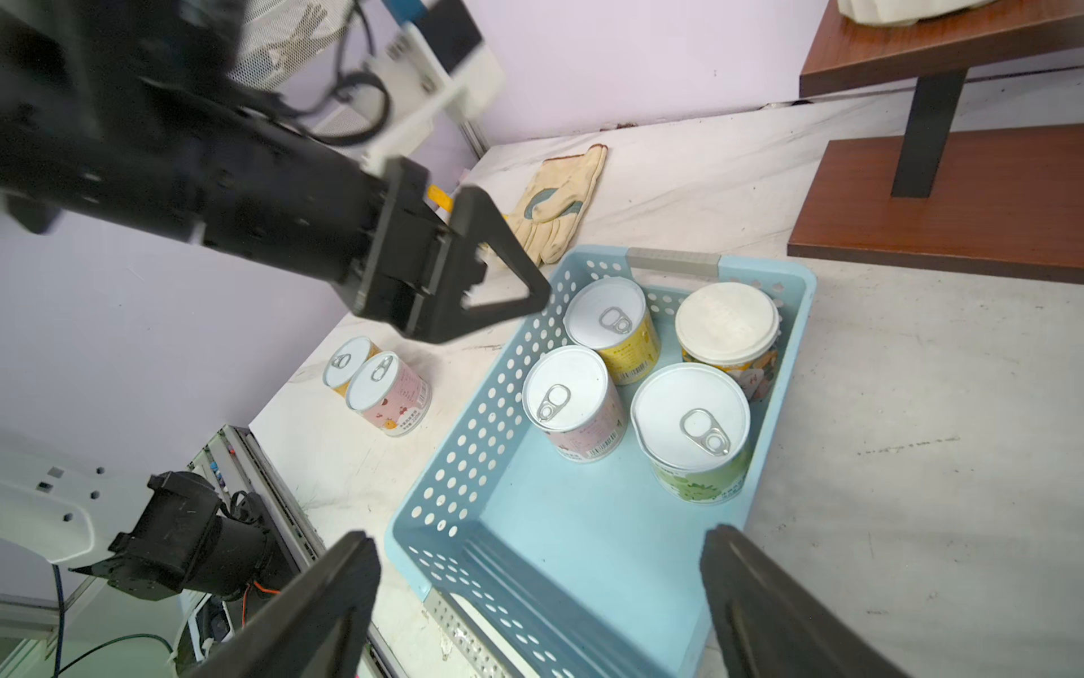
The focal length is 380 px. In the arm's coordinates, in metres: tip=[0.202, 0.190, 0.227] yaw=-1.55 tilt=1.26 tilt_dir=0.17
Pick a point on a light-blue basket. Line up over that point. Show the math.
Light-blue basket: at (469, 447)
Going straight down, the gripper lands at: (681, 653)
Gap right in the picture: about -0.133 m
Gap up in the picture: about 0.129 m
Picture right, in the arm's axes = (cos(yaw), sin(yaw)) = (cos(-1.55), sin(-1.55)) = (0.021, -1.000)
Picture up, in the arm's axes = (-sin(yaw), cos(yaw)) = (1.000, 0.021)
Move = gap right * picture right + gap up * picture up = -0.133 * (0.021, -1.000) + 0.129 * (1.000, 0.021) = (0.126, 0.136) m
Goal = tip + move = (0.202, 0.190) + (0.126, 0.136) = (0.328, 0.326) m
Length of the move = sqrt(0.126^2 + 0.136^2) = 0.185 m
Lined up already (within 0.02 m)? 0.185 >= 0.02, so no
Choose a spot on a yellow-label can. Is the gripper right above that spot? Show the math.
Yellow-label can: at (607, 320)
Going straight down, the gripper lands at: (681, 653)
Gap right in the picture: about 0.001 m
Gap up in the picture: about 0.211 m
Picture right, in the arm's axes = (cos(yaw), sin(yaw)) = (cos(-1.55), sin(-1.55)) = (0.021, -1.000)
Picture up, in the arm's axes = (-sin(yaw), cos(yaw)) = (1.000, 0.021)
Move = gap right * picture right + gap up * picture up = 0.001 * (0.021, -1.000) + 0.211 * (1.000, 0.021) = (0.211, 0.003) m
Goal = tip + move = (0.202, 0.190) + (0.211, 0.003) = (0.413, 0.193) m
Length of the move = sqrt(0.211^2 + 0.003^2) = 0.211 m
Lined up (within 0.02 m)? 0.211 >= 0.02, so no
